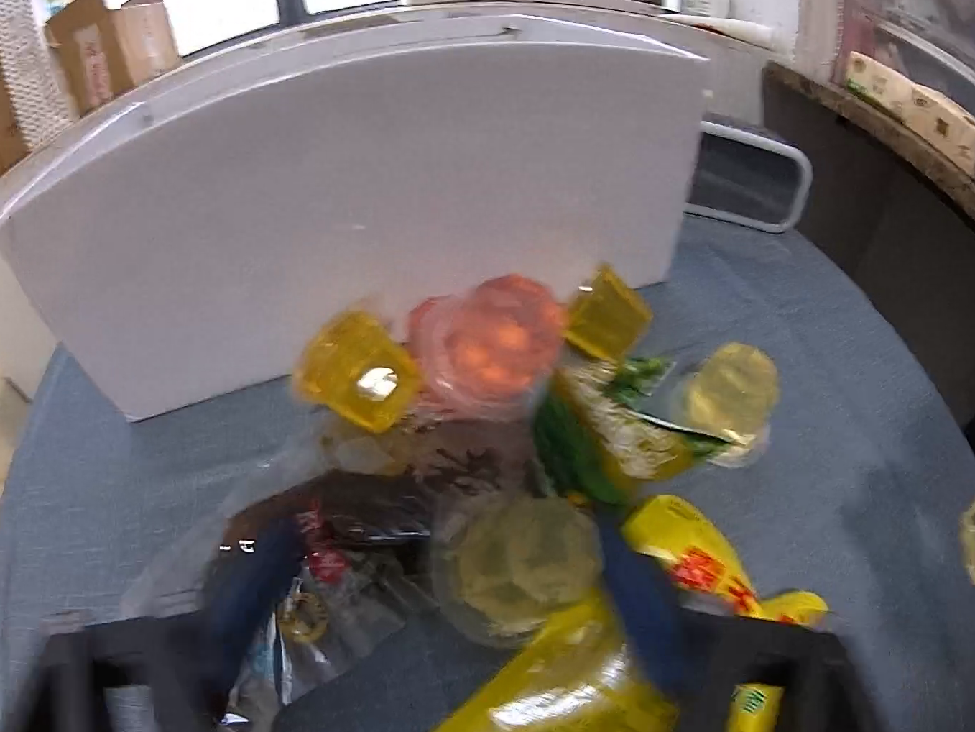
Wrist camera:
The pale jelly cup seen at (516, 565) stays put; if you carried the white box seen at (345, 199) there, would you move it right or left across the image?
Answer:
right
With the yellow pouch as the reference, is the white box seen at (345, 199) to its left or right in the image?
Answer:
left
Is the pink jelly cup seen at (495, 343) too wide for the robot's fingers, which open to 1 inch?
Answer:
yep
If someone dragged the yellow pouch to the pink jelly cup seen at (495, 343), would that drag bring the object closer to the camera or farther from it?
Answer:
farther
